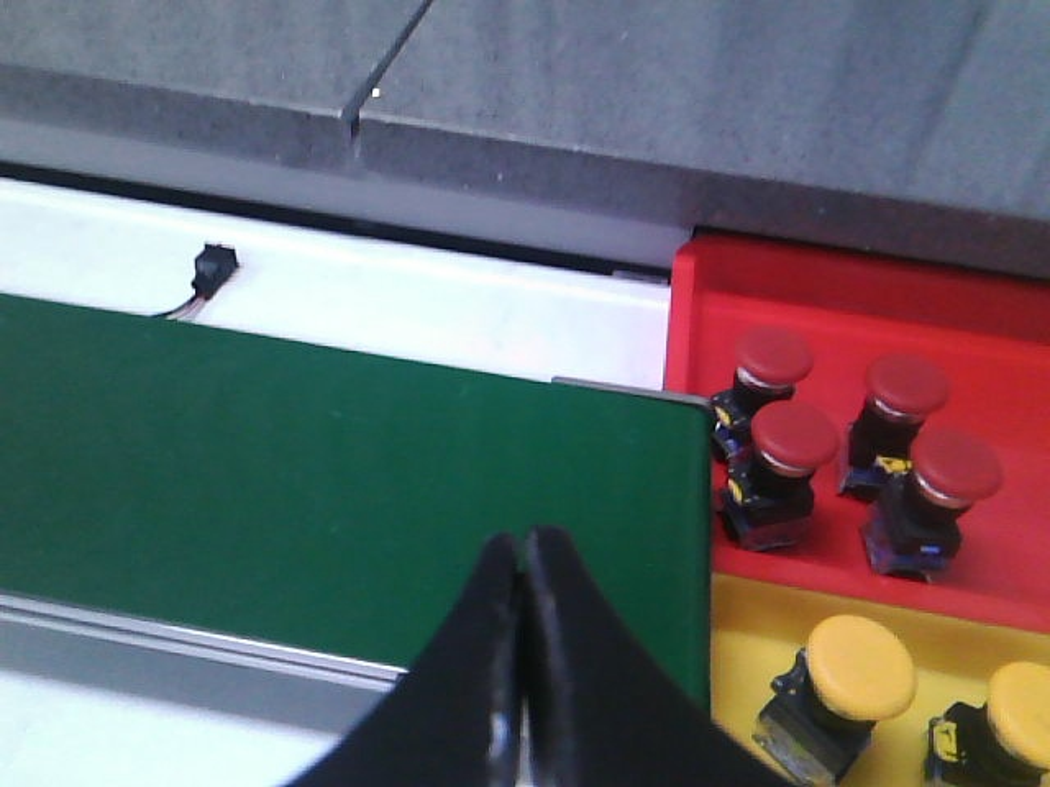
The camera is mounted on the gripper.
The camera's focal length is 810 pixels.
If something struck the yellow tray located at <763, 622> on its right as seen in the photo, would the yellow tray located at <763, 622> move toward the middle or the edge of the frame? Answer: The middle.
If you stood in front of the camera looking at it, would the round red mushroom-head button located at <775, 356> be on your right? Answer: No.
